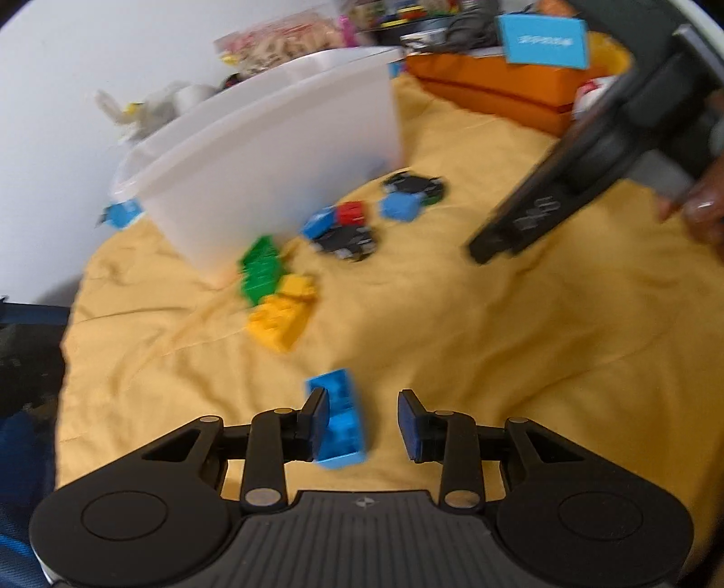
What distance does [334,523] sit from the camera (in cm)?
5.4

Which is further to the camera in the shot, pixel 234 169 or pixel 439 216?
pixel 439 216

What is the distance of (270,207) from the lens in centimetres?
27.0

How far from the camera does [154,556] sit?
3.8 centimetres

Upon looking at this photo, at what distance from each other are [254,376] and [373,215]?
0.168 m

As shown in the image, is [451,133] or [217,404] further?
[451,133]

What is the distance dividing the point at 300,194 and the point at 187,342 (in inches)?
6.24

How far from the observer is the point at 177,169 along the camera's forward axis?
0.648 ft

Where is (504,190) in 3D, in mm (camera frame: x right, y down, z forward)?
(124, -115, 259)

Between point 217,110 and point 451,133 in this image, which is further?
point 451,133

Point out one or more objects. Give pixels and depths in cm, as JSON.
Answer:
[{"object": "bright blue brick", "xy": [343, 425], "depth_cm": 16.4}, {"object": "yellow quilt", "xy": [452, 325], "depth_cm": 19.6}]

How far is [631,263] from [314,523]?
24.5 centimetres

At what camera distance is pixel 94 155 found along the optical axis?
52.7cm

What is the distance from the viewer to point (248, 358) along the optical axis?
0.733 ft

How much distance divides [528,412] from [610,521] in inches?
4.28

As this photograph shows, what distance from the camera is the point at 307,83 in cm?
20.0

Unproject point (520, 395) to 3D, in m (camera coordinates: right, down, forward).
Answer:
(0.080, 0.037, 0.155)

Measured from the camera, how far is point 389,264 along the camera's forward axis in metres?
0.243
